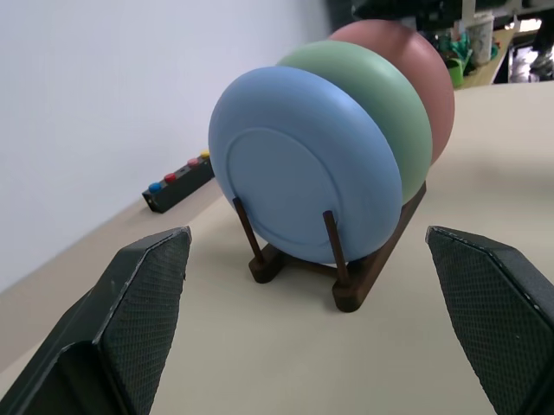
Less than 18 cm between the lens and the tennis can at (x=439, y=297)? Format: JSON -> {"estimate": null}
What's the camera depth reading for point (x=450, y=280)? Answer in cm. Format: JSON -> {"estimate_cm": 9.1}
